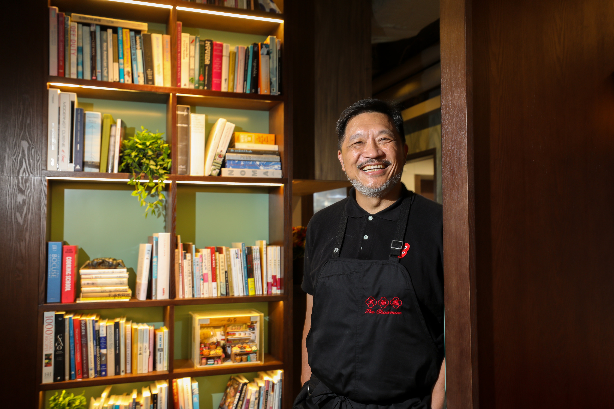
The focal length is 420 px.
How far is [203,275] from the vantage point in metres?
2.30

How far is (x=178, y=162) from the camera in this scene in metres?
2.28

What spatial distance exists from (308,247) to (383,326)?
0.57 m

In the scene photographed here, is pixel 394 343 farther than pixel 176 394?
No

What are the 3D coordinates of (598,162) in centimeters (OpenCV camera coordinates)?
(78, -11, 112)

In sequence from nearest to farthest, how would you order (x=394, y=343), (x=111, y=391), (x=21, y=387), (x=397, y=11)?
(x=394, y=343)
(x=21, y=387)
(x=111, y=391)
(x=397, y=11)

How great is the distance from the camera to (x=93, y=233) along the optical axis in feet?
7.80

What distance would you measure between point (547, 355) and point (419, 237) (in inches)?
23.1

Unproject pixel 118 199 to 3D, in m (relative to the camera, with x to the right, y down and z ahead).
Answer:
(-1.09, -0.03, 2.43)

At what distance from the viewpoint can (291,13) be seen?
2.52 m

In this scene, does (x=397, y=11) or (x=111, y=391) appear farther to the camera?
(x=397, y=11)

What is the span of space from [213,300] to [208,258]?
9.1 inches

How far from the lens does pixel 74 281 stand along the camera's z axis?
82.4 inches

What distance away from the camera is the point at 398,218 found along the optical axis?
5.14ft

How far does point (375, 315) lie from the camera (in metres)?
1.44

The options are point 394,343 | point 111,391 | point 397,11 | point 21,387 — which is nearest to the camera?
point 394,343

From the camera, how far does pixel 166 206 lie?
2.42m

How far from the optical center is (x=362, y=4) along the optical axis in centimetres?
281

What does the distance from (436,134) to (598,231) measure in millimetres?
4797

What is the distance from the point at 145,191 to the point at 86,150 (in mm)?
358

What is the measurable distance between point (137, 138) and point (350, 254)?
4.39 feet

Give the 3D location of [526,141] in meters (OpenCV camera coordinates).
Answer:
(0.52, -0.15, 1.00)

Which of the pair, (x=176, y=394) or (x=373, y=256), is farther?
(x=176, y=394)
